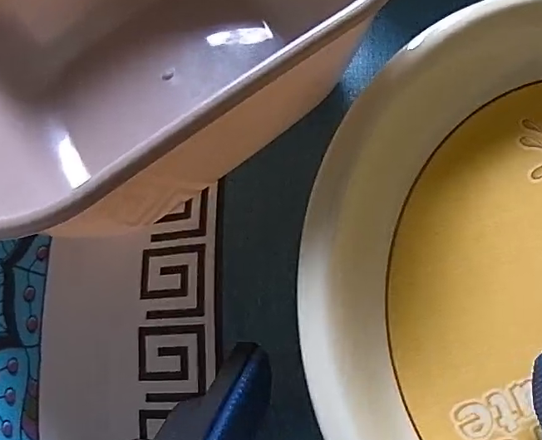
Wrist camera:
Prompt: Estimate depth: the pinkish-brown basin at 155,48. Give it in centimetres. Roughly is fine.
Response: 19cm

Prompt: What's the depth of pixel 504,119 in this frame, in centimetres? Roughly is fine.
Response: 15cm

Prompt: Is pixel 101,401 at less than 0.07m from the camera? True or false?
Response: false

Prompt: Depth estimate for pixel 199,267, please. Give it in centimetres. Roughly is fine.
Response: 15cm

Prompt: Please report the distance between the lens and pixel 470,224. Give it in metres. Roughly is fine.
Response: 0.14m

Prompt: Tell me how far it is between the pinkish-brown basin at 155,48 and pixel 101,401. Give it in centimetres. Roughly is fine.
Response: 13cm

